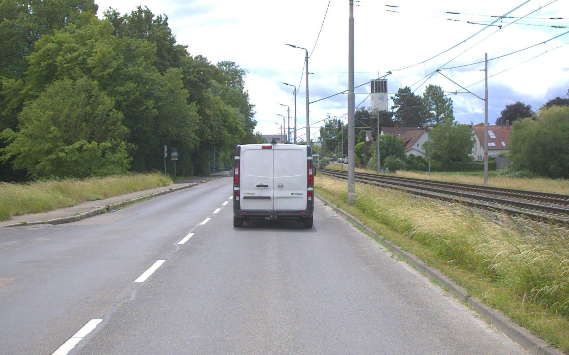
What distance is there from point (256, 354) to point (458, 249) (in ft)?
21.6

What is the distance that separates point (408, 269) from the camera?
14.9 meters

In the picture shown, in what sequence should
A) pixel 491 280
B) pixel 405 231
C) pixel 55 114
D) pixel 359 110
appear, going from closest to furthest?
pixel 491 280, pixel 405 231, pixel 359 110, pixel 55 114

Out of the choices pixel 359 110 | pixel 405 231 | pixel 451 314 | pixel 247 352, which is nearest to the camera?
pixel 247 352

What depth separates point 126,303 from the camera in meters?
10.9

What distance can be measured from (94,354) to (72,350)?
26 cm

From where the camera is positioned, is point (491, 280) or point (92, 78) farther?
point (92, 78)

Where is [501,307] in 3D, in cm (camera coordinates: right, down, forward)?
(218, 132, 1009)

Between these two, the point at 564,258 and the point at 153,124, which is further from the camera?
the point at 153,124

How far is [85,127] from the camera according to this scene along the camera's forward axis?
242ft

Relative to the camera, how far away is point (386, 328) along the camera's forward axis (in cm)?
958

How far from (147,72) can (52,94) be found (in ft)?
29.2

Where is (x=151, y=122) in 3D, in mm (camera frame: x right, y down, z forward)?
(-10263, -4061, 79758)

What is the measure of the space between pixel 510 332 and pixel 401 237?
1002cm

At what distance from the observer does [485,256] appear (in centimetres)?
1313

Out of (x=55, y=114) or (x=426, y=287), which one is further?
(x=55, y=114)

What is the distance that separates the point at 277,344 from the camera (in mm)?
8646

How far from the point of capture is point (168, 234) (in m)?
21.4

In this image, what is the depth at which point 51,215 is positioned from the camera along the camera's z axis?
28761mm

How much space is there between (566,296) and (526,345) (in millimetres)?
1084

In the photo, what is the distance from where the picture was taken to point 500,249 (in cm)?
1235

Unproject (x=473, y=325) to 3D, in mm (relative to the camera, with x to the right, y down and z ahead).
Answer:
(1848, 1459, 9827)

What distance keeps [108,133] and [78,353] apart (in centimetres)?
7174
